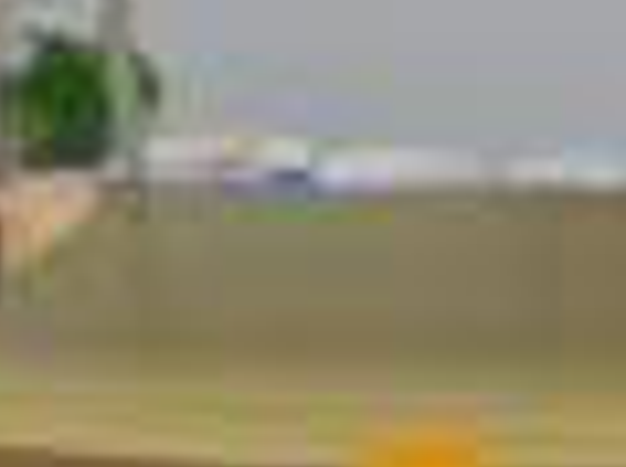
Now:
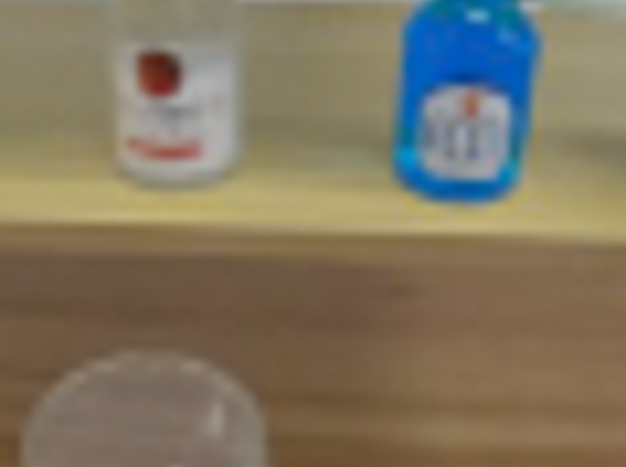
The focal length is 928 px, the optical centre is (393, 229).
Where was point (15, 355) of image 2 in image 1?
out of view
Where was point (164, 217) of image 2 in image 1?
out of view
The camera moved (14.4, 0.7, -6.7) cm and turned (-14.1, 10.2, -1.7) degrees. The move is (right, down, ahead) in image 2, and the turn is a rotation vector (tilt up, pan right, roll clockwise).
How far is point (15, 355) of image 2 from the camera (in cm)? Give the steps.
Match in image 1: out of view, so can't triangulate
Depth by eye ~ 43.5 cm
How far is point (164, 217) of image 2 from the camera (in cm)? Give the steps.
Match in image 1: out of view, so can't triangulate
Depth by eye ~ 26.4 cm
